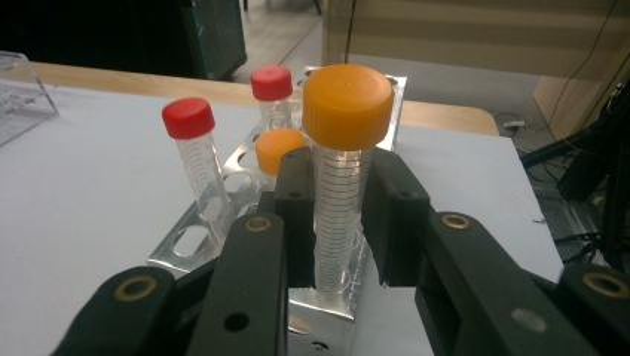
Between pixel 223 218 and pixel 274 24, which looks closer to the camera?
pixel 223 218

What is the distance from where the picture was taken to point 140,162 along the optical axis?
12.79 inches

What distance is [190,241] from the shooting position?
0.168 m

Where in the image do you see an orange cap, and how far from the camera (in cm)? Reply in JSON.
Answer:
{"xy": [345, 104], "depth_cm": 6.2}

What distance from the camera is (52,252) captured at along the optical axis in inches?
9.56

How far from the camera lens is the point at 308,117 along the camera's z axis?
2.69 inches

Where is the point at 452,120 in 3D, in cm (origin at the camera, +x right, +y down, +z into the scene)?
(18.1, -7.5, 42.4)

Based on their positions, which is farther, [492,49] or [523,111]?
[523,111]

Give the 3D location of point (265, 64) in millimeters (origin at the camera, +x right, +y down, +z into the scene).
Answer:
(-338, -776, 2207)

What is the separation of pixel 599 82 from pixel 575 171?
1.231 feet

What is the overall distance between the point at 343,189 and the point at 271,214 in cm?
2.0

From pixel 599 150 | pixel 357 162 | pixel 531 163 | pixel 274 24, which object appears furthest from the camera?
pixel 274 24

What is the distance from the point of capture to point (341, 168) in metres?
0.077

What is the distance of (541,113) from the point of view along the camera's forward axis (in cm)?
172.7

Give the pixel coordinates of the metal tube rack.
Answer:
(202,257)

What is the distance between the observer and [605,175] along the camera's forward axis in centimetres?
115.2

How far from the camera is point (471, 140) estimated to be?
357mm

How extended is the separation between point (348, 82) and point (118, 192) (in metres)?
0.295

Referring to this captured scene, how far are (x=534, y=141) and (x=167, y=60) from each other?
1748 millimetres
